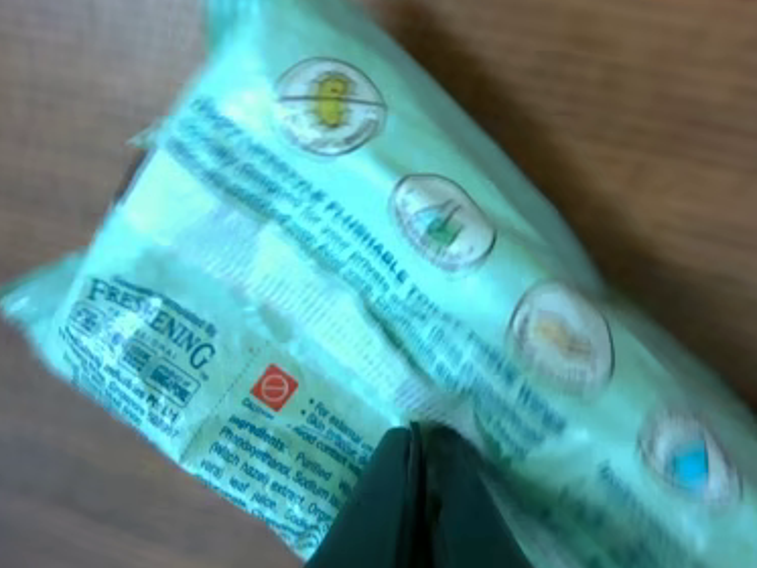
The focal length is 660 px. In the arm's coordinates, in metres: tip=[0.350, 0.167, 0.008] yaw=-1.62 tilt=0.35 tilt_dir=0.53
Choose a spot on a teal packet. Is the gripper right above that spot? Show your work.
Teal packet: pixel (331, 285)
Spot straight below the gripper: (444, 403)
Error right in the image ≈ -0.011 m
Error up in the image ≈ 0.026 m
Image right, in the arm's axes = (cos(yaw), sin(yaw)) = (cos(-1.62), sin(-1.62)) = (-0.049, -0.999)
Image up, in the arm's axes = (-sin(yaw), cos(yaw)) = (0.999, -0.049)
Move = error right * image right + error up * image up = -0.011 * (-0.049, -0.999) + 0.026 * (0.999, -0.049) = (0.027, 0.010) m
Goal = tip + move = (0.350, 0.167) + (0.027, 0.010) = (0.377, 0.177) m
Distance to move = sqrt(0.027^2 + 0.010^2) = 0.029 m
Lined up (within 0.02 m)? 0.029 >= 0.02, so no
